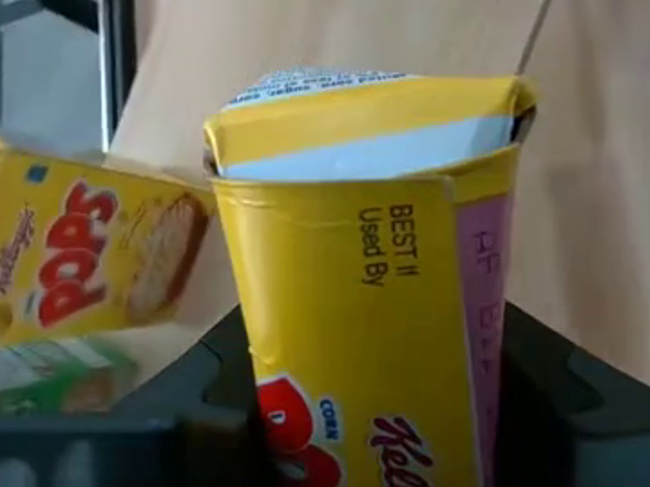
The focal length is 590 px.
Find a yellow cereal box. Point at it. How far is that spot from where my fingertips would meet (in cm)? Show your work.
Where the fingertips would meet: at (377, 302), depth: about 11.0 cm
Yellow cereal box: at (42, 248), depth: about 21.1 cm
Forward = object depth - fingertip depth = 21.1 - 11.0 = 10.1 cm
Right of the fingertips: about -11.1 cm
Down from the fingertips: about -0.1 cm
Distance = sqrt(forward^2 + right^2 + down^2) = sqrt(10.1^2 + (-11.1)^2 + (-0.1)^2) = 15.0 cm
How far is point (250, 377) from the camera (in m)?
0.066
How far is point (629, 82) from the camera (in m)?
0.351
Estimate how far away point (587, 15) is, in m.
0.365
